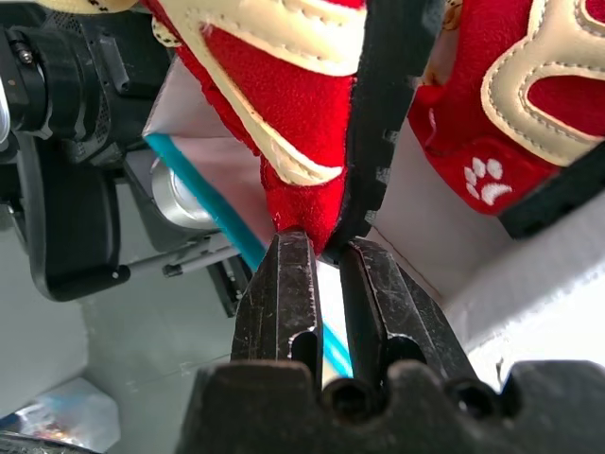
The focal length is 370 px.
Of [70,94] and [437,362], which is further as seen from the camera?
[70,94]

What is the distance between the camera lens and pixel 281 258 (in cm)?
7.8

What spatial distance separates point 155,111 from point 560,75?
0.499 feet

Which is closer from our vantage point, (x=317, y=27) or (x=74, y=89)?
(x=317, y=27)

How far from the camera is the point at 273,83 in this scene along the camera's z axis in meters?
0.069

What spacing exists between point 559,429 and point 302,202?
60mm

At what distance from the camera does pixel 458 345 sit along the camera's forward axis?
64 millimetres

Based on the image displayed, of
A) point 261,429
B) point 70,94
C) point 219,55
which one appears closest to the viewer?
point 261,429

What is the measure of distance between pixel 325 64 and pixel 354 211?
0.035m

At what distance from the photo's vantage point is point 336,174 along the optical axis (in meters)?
0.080

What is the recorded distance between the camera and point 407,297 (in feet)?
0.235

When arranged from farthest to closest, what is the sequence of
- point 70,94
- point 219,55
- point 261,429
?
point 70,94
point 219,55
point 261,429

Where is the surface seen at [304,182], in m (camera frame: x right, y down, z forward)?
(0.002, -0.010, 0.081)

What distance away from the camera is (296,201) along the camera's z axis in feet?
0.287

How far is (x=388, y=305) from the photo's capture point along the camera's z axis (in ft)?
0.226

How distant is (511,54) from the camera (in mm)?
96

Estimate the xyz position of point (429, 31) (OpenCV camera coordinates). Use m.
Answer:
(0.023, -0.034, 0.064)

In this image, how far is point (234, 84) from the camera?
0.073 meters

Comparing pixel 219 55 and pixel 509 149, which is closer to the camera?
pixel 219 55

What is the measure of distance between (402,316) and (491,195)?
7.2 centimetres

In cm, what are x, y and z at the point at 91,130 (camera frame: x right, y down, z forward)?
(-11.5, -5.4, 20.6)

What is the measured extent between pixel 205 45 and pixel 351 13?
0.094 ft

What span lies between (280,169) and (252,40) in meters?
0.027
